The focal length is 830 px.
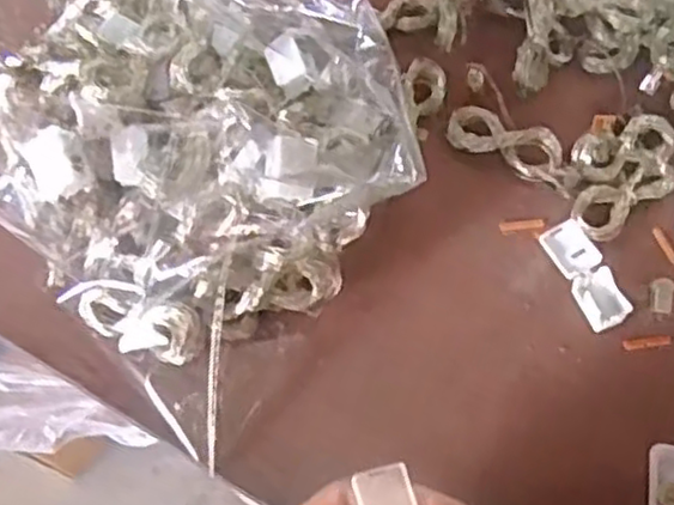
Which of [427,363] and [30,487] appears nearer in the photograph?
[427,363]

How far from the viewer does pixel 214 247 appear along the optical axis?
1.241ft

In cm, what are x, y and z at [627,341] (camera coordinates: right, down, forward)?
(13.5, 4.2, 38.0)

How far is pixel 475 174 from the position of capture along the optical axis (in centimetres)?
42.8

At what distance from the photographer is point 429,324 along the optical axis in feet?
1.286

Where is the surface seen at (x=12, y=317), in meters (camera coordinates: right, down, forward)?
(-0.152, 0.031, 0.406)

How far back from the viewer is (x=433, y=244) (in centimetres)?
40.9

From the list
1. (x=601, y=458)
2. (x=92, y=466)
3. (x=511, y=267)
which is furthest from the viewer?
(x=92, y=466)

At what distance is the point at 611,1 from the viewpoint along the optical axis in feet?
1.449

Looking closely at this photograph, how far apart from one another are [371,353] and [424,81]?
15.3 cm

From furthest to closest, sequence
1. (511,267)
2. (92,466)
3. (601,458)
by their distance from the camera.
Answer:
(92,466)
(511,267)
(601,458)

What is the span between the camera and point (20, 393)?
2.748ft

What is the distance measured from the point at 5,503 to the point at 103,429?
325mm

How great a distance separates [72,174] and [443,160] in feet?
0.599

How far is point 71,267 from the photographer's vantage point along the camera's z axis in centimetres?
39.9

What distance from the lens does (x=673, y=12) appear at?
0.442 meters

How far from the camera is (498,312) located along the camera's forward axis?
39.2 centimetres

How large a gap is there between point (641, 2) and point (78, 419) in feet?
2.191

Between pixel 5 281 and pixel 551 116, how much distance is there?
28.9cm

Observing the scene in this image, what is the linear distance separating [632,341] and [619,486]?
0.222 ft

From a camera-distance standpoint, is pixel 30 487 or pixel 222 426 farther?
pixel 30 487

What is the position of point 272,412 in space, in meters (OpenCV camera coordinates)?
(-0.029, 0.072, 0.380)

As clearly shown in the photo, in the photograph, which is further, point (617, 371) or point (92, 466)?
point (92, 466)
